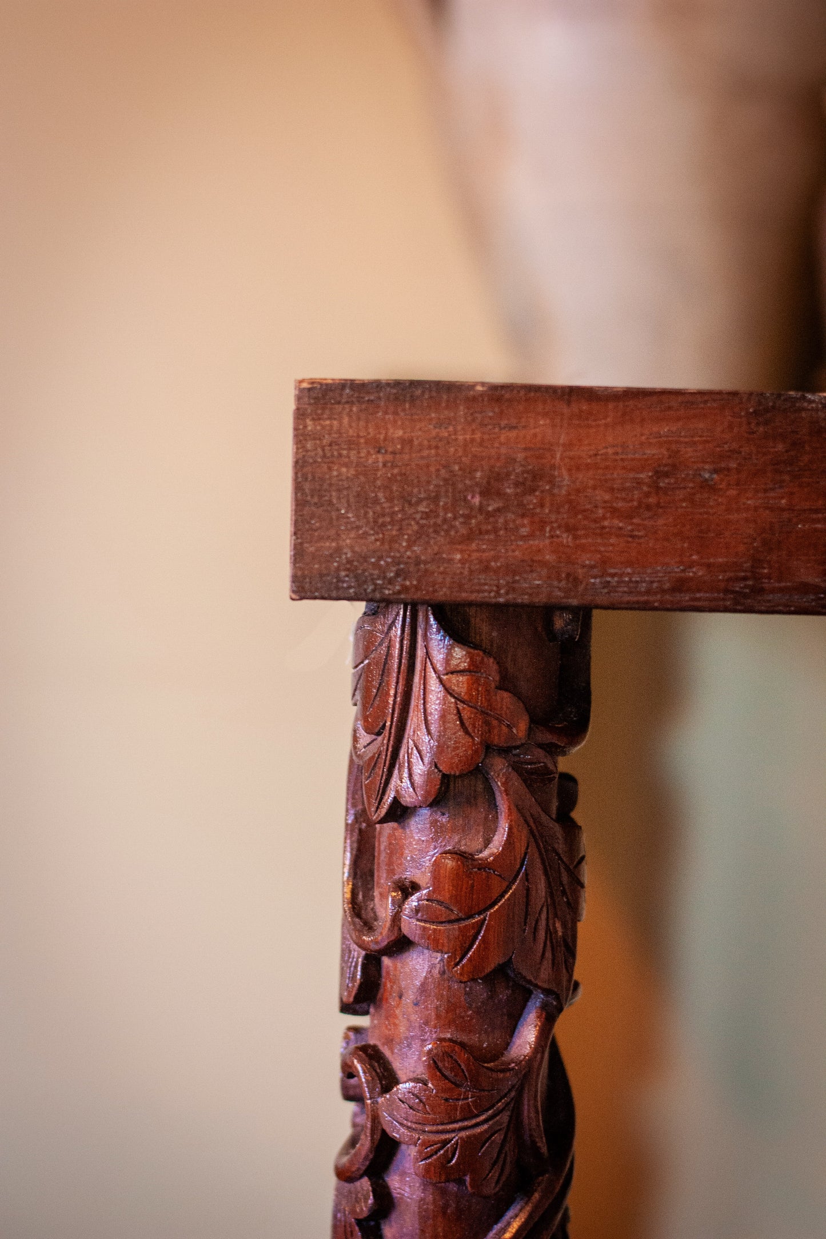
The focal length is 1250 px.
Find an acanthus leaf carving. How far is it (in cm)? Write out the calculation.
Pixel: (508, 892)
Edges: (486, 974), (538, 748)
Span in the image = √((538 - 486)² + (974 - 748)²) = 232 px
Real span ≈ 5.5 cm
Depth = focal length · real span / span in the image = 1250 · 5.5 / 232 = 29.6 cm
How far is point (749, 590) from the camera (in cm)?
27.1
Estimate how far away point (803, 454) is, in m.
0.269
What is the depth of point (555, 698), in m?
0.317
